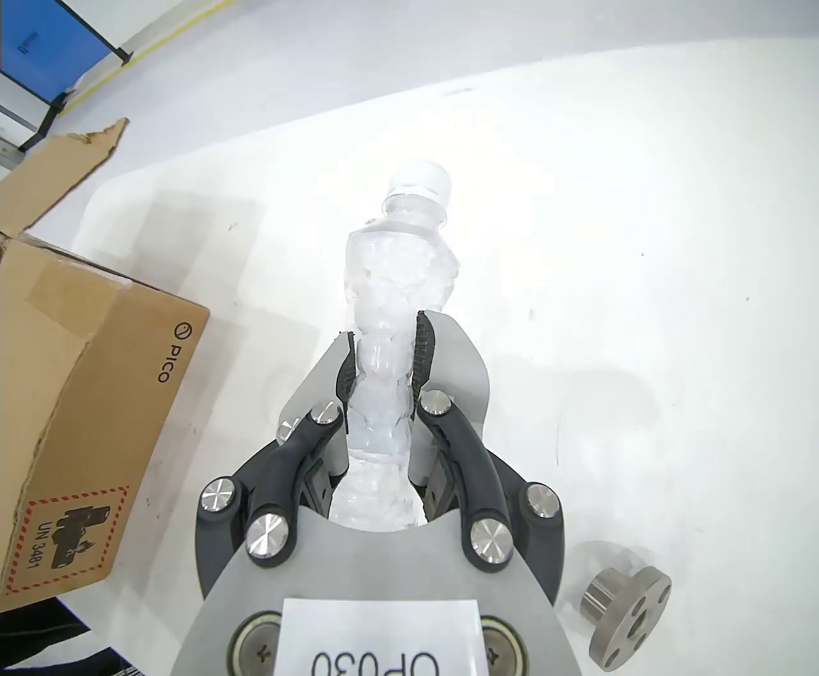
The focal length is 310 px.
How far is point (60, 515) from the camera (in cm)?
24.7
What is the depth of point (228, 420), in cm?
29.0
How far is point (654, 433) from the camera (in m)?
0.170
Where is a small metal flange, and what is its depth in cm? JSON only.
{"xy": [626, 607], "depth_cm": 12.8}
